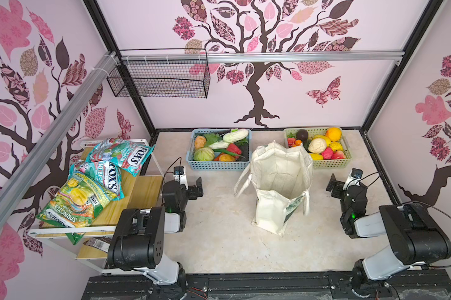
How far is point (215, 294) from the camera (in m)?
0.748
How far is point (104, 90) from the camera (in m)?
0.854
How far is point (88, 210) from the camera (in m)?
0.545
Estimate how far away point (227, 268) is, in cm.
80.2
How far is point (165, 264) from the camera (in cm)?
58.4
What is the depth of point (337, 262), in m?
0.813
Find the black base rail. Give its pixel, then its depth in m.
(397, 298), 0.711 m
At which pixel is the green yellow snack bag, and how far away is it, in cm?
(82, 196), 55.0 cm
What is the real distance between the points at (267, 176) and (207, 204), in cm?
28.6
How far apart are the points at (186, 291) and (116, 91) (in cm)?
77.3
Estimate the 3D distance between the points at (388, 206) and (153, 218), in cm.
54.5
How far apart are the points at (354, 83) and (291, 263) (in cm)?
86.3
